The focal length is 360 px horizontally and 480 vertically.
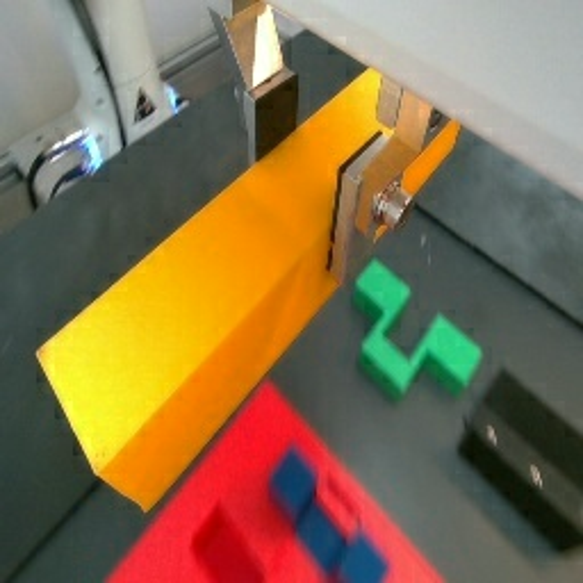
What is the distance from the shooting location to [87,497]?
37.7 cm

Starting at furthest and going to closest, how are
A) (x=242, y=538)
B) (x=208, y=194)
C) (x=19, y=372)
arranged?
(x=208, y=194) > (x=19, y=372) > (x=242, y=538)

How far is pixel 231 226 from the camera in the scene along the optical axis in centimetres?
13.4

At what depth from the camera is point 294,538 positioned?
320 mm

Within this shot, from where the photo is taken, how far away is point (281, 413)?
0.36m

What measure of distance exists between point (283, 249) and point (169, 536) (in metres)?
0.27

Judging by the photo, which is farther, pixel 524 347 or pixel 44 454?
pixel 524 347

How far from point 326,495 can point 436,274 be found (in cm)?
30.7

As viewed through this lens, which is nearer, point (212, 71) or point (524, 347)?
point (524, 347)

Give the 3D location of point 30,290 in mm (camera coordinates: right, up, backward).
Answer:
(-245, 3, -341)

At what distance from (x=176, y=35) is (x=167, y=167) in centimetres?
57.2

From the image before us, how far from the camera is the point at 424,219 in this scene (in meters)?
0.57

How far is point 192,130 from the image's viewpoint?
16.80 inches

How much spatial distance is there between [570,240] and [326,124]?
1.591 ft

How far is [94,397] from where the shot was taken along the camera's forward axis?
0.10 meters

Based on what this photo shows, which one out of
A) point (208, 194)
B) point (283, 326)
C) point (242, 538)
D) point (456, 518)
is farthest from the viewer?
point (208, 194)

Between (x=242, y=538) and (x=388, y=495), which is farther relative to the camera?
(x=388, y=495)

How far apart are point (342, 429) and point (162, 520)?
204 mm

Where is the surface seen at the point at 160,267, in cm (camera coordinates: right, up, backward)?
(-4.3, 0.7, -12.4)

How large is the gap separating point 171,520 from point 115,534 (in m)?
0.09

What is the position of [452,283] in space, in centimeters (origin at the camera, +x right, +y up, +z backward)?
(24.2, 1.1, -51.4)

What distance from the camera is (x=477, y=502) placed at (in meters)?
0.38

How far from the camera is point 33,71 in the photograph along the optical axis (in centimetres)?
71.8
